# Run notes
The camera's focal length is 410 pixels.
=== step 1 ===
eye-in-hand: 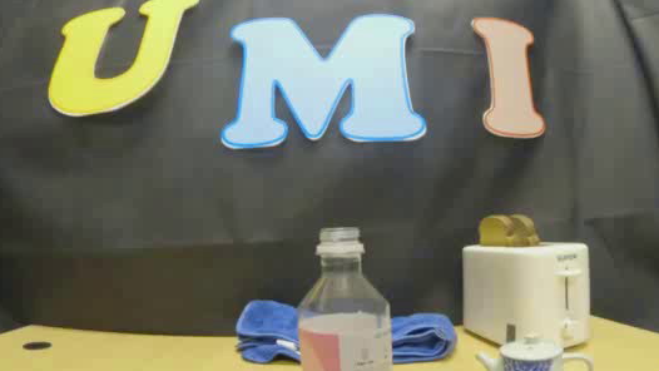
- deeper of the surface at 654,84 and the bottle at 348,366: surface at 654,84
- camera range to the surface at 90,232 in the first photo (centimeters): 71.0
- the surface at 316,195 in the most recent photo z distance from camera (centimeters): 70.1
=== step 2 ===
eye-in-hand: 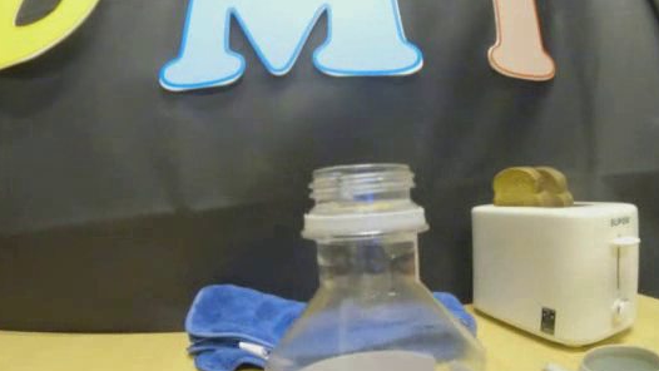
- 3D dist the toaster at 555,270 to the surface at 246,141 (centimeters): 42.4
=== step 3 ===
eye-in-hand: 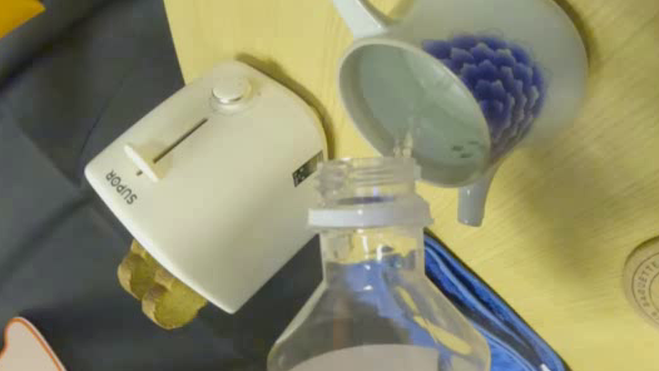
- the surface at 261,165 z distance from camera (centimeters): 32.4
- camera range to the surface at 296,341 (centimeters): 9.9
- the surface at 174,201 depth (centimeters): 30.0
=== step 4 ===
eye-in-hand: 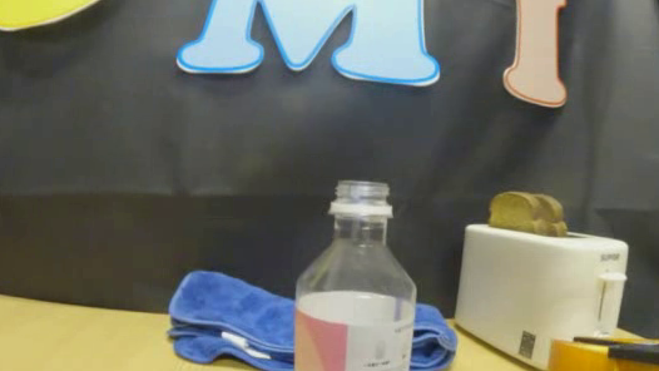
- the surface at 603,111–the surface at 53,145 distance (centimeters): 93.1
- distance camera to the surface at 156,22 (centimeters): 54.0
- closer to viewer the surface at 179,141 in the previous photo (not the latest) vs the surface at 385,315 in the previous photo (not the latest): surface at 385,315 in the previous photo (not the latest)
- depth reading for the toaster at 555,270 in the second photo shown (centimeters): 37.9
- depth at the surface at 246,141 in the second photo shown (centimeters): 52.8
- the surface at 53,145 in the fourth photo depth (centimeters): 51.7
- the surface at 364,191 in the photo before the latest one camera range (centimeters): 9.7
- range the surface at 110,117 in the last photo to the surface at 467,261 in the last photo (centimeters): 56.9
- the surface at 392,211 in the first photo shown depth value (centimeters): 69.5
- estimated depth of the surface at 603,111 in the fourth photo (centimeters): 60.1
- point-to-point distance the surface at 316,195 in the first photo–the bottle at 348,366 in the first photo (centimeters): 48.8
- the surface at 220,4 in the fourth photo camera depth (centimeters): 54.6
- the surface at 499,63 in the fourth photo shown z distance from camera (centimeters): 58.9
